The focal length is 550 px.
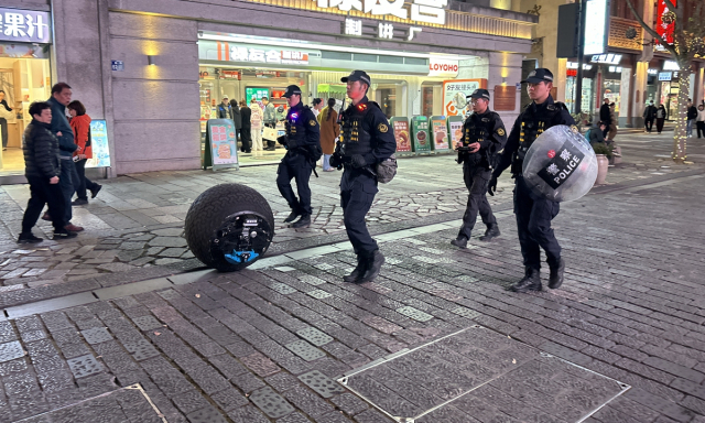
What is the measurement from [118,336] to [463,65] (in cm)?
1885

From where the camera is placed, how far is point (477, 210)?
6.89m

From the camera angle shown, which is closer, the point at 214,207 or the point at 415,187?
the point at 214,207

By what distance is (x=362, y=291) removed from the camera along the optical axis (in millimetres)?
5164

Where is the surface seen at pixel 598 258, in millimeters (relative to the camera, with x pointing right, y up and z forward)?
(2799, -532, 6301)

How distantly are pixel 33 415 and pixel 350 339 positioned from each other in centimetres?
203

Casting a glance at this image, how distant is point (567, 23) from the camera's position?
13062 millimetres

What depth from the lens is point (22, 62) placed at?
11891mm

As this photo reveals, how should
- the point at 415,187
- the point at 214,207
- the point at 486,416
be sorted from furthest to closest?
1. the point at 415,187
2. the point at 214,207
3. the point at 486,416

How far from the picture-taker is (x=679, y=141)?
1633 cm

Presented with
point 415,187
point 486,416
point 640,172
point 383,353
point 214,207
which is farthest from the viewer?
point 640,172

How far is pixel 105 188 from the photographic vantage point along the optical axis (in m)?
10.9

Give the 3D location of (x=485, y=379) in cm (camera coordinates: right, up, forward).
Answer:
(84, -106, 349)

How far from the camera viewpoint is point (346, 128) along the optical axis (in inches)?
217

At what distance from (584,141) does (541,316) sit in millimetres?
1525

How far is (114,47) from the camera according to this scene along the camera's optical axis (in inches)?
477

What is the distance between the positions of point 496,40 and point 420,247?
51.3 ft

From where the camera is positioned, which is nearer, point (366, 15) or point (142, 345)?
point (142, 345)

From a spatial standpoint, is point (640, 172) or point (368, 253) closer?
point (368, 253)

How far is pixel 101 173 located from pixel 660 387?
37.8 ft

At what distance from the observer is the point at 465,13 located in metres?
18.9

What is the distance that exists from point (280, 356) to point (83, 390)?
1.22m

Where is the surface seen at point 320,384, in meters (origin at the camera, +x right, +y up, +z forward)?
(-0.20, -1.07, 3.42)
